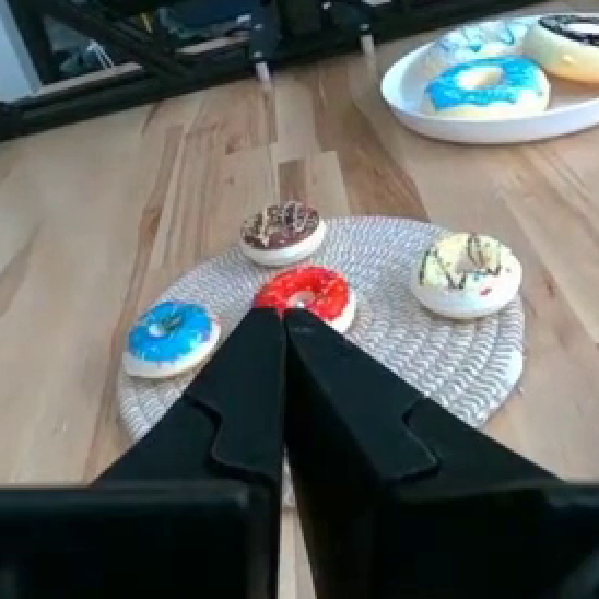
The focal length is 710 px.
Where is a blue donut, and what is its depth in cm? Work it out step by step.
Position in the image: (521, 73)
Opposite edges: (426, 88), (544, 76)
Size in pixels = sqrt((544 - 426)**2 + (88 - 76)**2) = 119 px
Actual size ~ 7.4 cm
Depth = focal length * actual size / size in pixels = 710 * 7.4 / 119 = 44.2 cm
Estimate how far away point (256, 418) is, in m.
0.070
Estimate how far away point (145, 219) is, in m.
0.517
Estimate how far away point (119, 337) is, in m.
0.394
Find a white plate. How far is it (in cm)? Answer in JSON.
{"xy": [584, 103], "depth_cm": 43.1}
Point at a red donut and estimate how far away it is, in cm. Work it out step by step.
Position in the image: (307, 287)
Opposite edges: (269, 281), (355, 306)
Size in pixels = sqrt((355 - 269)**2 + (306 - 281)**2) = 90 px
Actual size ~ 4.4 cm
Depth = focal length * actual size / size in pixels = 710 * 4.4 / 90 = 34.7 cm
